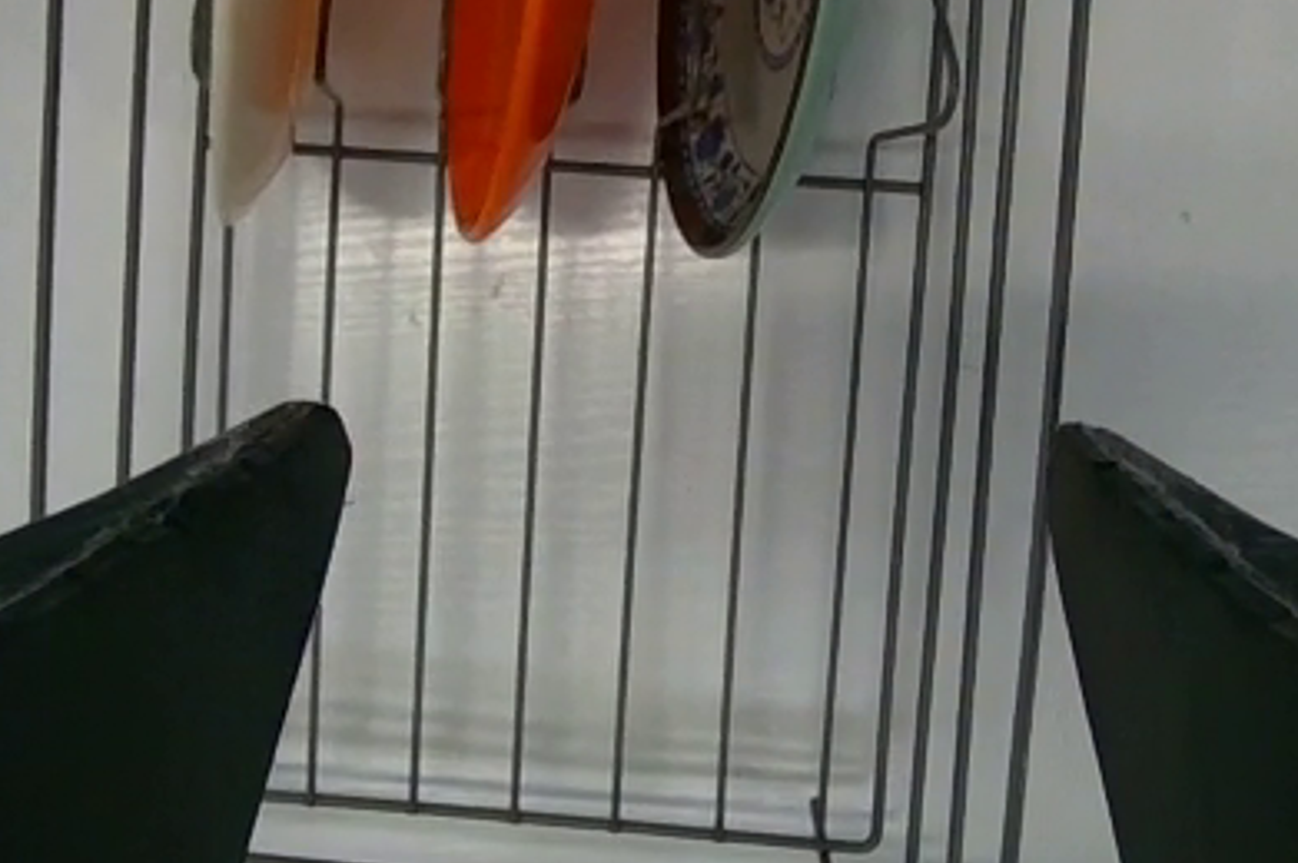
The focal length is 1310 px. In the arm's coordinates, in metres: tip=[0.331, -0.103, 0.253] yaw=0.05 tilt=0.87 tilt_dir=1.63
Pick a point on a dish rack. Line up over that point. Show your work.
Dish rack: pixel (649, 791)
Spot straight below the gripper: (734, 342)
Error right in the image ≈ -0.026 m
Error up in the image ≈ -0.137 m
Image right, in the arm's axes = (cos(yaw), sin(yaw)) = (cos(0.05), sin(0.05)) = (0.999, 0.050)
Image up, in the arm's axes = (-sin(yaw), cos(yaw)) = (-0.050, 0.999)
Move = error right × image right + error up × image up = -0.026 × (0.999, 0.050) + (-0.137) × (-0.050, 0.999) = (-0.019, -0.138) m
New position = tip + move = (0.331, -0.103) + (-0.019, -0.138) = (0.312, -0.241) m
Distance to move = √((-0.019)² + (-0.138)²) = 0.139 m
Lined up before moving (within 0.02 m)? 0.139 ≥ 0.02, so no
